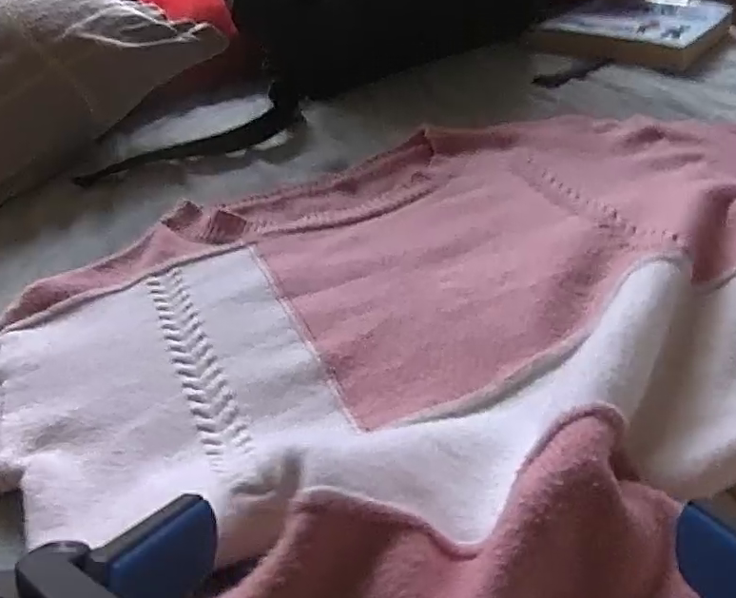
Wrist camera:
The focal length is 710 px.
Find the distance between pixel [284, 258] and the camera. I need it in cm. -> 42.0
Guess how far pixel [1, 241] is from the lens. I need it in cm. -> 54.4
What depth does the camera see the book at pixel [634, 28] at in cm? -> 75.6
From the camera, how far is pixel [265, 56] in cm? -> 75.0
